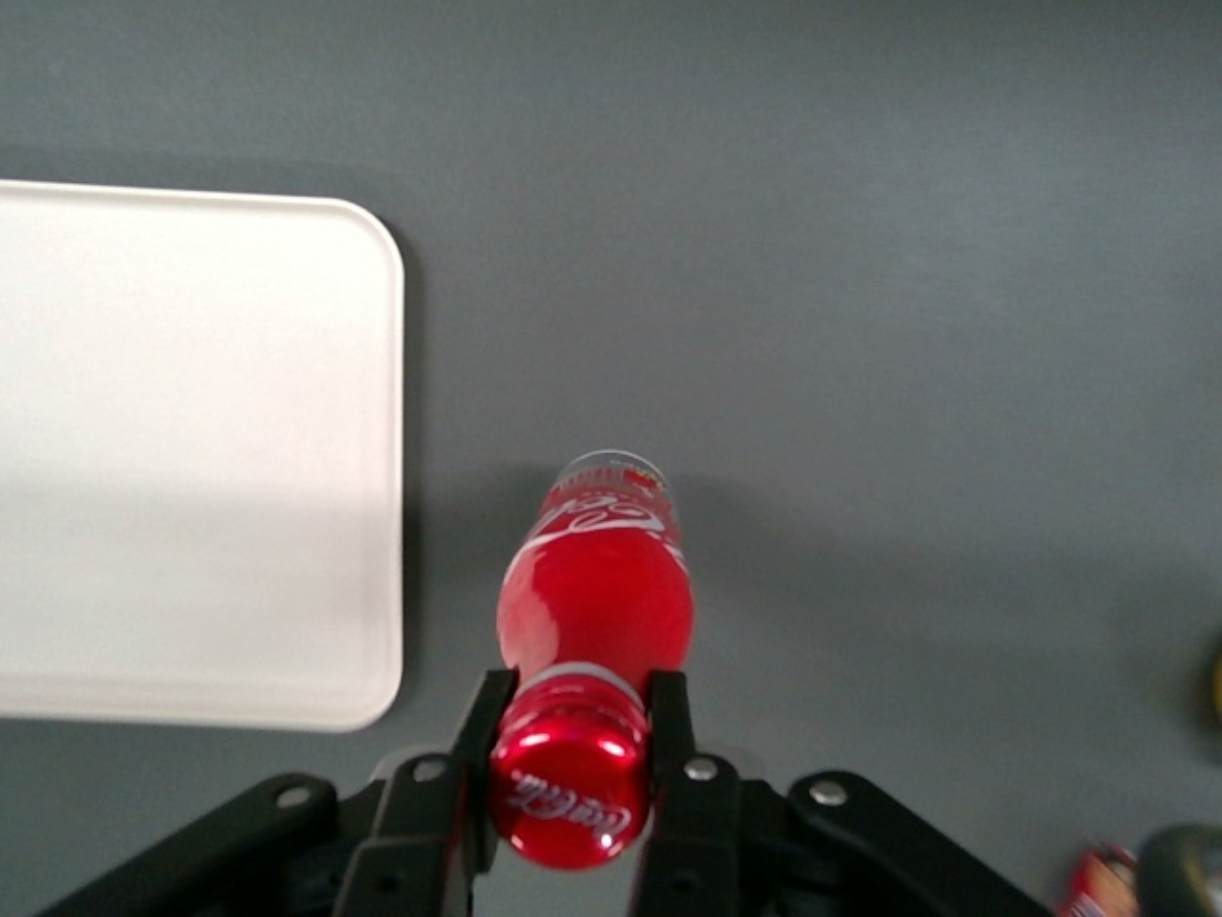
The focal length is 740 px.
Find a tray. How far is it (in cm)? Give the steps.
Position in the image: (201, 344)
Edge pixels: (201, 193), (201, 723)
Size in the image = 723 - 193 = 530 px
Physical size ~ 25.9 cm
Distance from the camera = focal length * physical size / size in the image = 740 * 25.9 / 530 = 36.2 cm
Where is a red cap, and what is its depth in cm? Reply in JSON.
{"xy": [569, 755], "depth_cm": 12.3}
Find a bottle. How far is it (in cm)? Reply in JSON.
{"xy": [596, 593], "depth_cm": 17.6}
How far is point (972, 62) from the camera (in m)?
0.334
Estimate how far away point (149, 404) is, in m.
0.349
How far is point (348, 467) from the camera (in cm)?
35.5
